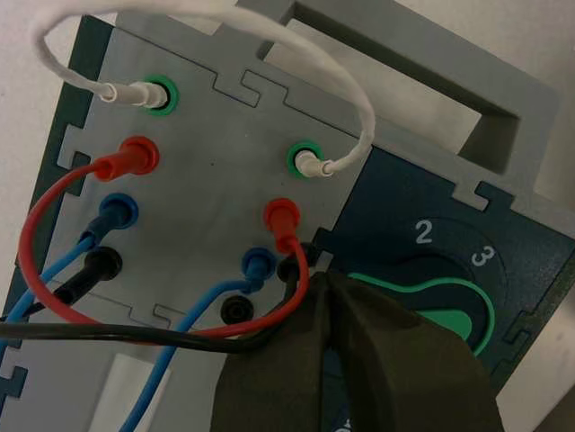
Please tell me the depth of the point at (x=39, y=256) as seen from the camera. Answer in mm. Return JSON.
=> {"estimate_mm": 153}
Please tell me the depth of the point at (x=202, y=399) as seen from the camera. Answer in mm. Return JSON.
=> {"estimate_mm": 175}
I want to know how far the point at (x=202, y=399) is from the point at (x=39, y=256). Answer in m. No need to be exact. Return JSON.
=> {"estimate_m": 0.09}
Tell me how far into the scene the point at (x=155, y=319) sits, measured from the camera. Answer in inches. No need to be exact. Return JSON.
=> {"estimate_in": 6}
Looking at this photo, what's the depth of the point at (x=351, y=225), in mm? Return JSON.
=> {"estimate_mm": 152}
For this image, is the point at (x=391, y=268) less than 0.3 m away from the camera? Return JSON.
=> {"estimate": true}
